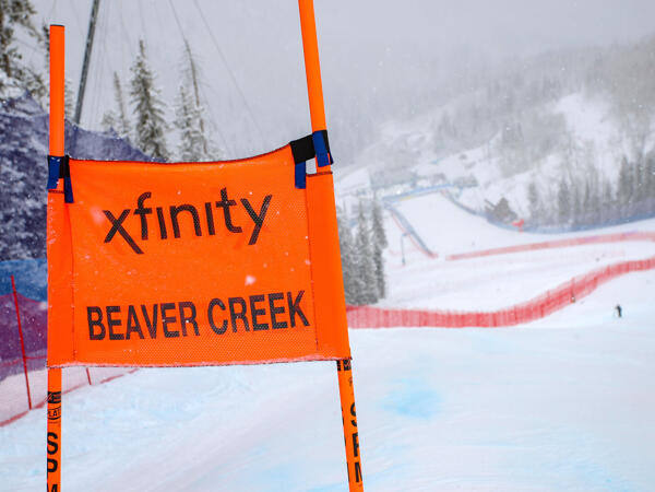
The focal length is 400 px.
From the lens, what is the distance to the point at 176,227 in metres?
2.42

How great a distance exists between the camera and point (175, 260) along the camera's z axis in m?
2.46

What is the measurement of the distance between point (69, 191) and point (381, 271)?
47.7 meters

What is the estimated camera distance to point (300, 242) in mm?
2343

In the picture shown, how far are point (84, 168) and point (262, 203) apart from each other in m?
1.11

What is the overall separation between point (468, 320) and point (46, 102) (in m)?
26.1

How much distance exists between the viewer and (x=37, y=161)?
42.1 feet

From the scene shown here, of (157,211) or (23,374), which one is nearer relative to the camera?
(157,211)

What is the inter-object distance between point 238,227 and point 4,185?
13.5 metres

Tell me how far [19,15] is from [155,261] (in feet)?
83.0

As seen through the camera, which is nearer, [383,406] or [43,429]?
[383,406]

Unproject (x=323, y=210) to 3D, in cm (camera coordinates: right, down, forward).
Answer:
(-1, -20, 230)

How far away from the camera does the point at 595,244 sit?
52485mm

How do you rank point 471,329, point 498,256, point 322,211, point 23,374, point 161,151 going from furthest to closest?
point 498,256, point 161,151, point 471,329, point 23,374, point 322,211

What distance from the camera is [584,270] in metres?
35.6

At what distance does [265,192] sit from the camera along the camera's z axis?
2353 millimetres

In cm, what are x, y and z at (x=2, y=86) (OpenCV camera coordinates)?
(-1251, -616, 1672)

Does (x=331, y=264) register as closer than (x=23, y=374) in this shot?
Yes

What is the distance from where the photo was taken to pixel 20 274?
11.0 m

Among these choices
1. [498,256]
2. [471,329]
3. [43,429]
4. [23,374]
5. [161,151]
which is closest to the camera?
[43,429]

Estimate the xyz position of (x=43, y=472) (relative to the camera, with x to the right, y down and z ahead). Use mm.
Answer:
(-3911, 3138, 5930)

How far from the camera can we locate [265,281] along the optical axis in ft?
7.77

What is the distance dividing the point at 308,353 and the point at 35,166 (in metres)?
14.0
